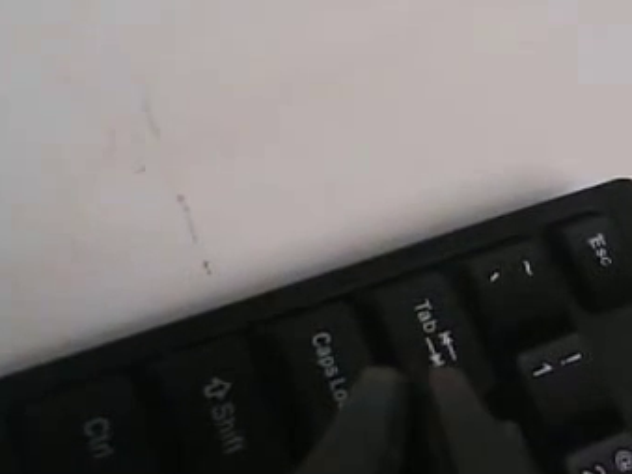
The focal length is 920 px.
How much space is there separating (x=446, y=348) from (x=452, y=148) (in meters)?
0.06

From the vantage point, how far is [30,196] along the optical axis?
179 mm

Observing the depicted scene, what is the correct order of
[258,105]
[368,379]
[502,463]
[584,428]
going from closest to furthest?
[502,463] < [368,379] < [584,428] < [258,105]

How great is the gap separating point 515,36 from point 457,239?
0.07m

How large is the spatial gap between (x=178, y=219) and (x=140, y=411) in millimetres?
47

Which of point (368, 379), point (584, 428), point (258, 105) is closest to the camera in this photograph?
point (368, 379)

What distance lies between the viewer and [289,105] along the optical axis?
0.650 ft

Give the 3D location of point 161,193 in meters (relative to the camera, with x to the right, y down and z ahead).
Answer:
(-0.030, -0.009, 0.184)

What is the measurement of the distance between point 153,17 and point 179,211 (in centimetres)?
4.7

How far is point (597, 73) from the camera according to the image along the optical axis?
0.712 feet

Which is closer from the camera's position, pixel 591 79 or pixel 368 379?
pixel 368 379

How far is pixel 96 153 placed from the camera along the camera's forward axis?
18.5cm

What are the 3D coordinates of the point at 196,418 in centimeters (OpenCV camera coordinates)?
(-1.8, 2.8, 14.7)

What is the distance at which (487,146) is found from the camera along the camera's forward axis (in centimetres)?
20.2

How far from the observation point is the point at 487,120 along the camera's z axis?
0.20 m

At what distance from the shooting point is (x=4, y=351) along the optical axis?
166 millimetres

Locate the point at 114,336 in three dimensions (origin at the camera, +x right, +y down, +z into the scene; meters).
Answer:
(-0.036, 0.018, 0.170)

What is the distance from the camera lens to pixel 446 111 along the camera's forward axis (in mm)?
205

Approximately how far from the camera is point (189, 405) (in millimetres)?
147

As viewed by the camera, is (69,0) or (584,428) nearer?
(584,428)

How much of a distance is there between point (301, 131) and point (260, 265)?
3.3cm

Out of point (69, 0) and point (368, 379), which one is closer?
point (368, 379)
